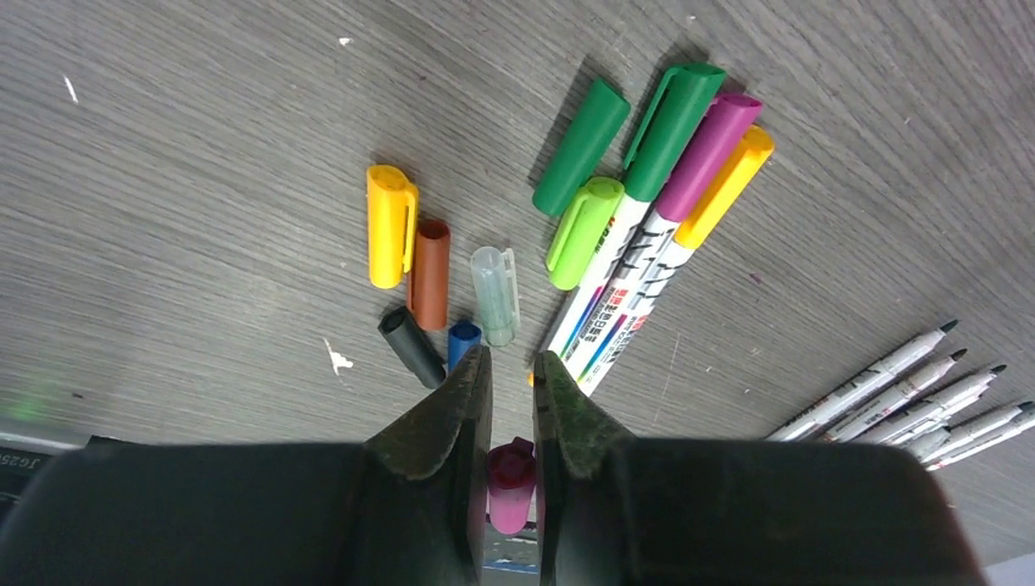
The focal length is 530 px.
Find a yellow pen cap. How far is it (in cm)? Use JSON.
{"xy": [393, 192], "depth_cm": 14.9}
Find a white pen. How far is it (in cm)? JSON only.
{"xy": [885, 369], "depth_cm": 25.5}
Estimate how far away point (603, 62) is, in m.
0.141
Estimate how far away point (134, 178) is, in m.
0.149
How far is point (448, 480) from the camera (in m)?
0.065
